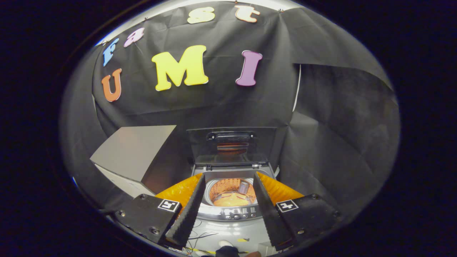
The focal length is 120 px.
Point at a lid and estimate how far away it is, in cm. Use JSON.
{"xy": [224, 146], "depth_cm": 45.1}
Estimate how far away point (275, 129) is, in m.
0.436
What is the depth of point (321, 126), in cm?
53.0
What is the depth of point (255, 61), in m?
0.591
